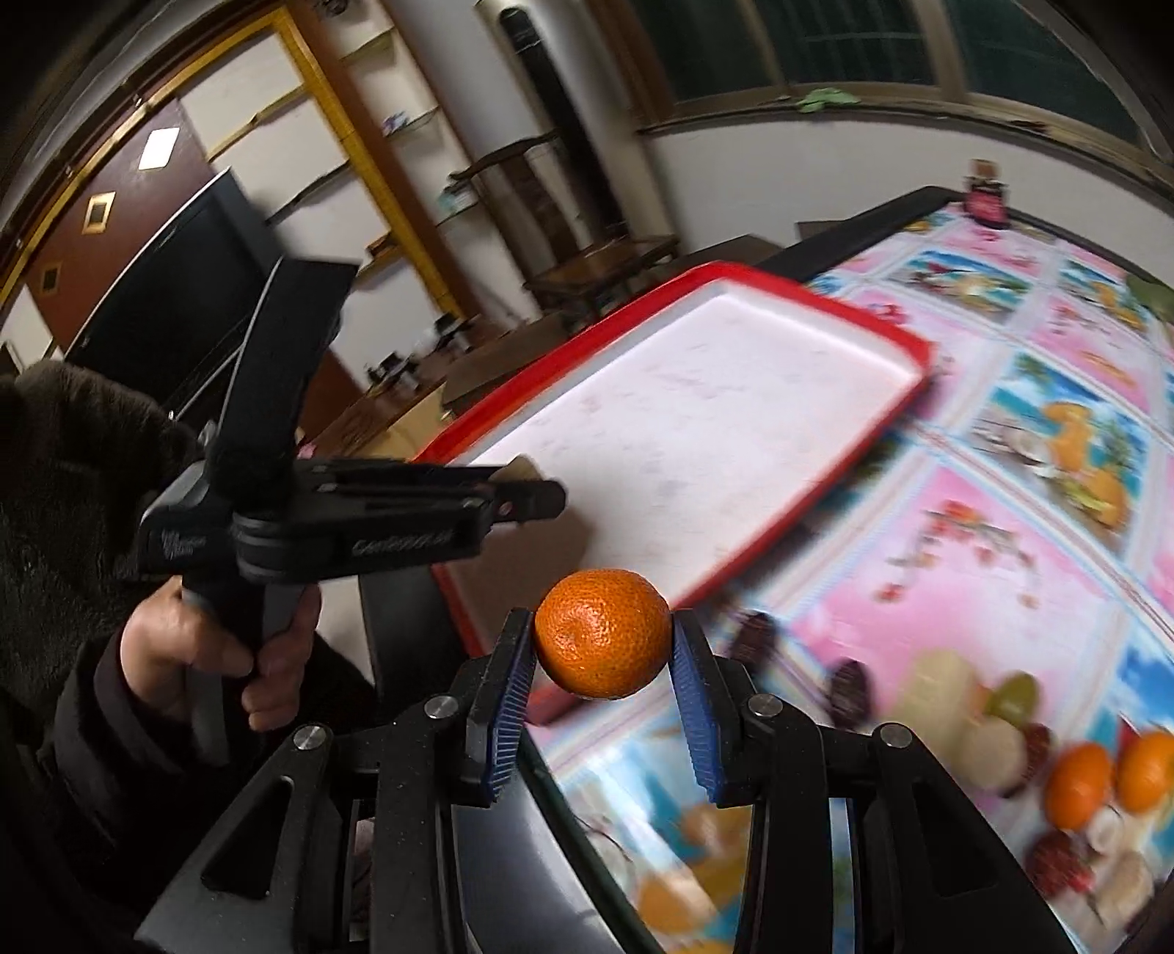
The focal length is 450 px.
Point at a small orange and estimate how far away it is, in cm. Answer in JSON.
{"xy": [601, 627], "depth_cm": 10.3}
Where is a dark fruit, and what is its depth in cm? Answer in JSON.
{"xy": [850, 687], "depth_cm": 13.4}
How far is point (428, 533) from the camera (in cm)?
14.1
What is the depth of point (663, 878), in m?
0.123
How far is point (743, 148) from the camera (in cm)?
121.8
